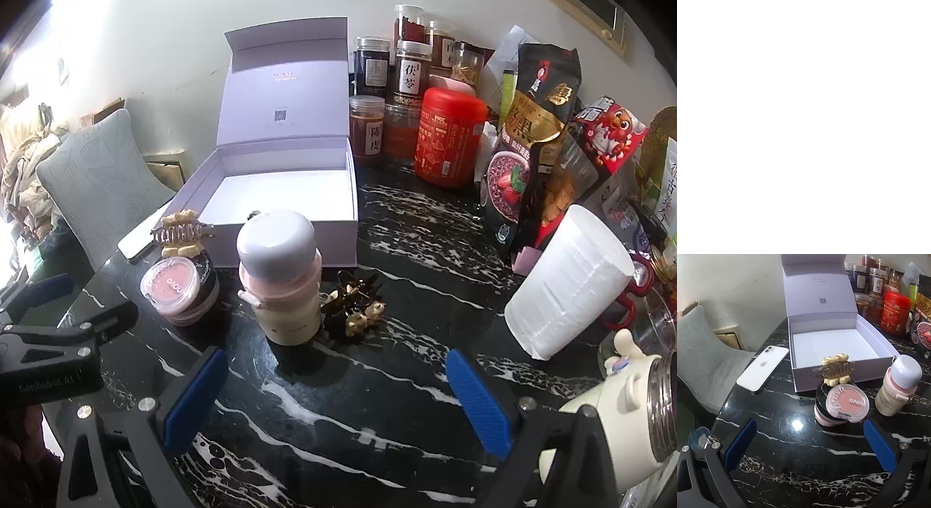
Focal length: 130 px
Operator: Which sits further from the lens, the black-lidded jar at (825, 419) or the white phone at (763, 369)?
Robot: The white phone
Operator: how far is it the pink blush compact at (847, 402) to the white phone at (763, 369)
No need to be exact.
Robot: 8 in
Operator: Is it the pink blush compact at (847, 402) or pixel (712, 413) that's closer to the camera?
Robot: The pink blush compact at (847, 402)
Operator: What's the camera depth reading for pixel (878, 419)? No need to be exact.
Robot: 7 in
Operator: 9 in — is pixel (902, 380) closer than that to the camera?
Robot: Yes
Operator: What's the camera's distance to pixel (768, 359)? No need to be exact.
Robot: 12 in
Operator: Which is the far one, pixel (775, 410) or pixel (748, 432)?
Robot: Pixel (775, 410)
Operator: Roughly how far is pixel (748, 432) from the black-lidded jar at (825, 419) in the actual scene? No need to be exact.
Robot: 4 in
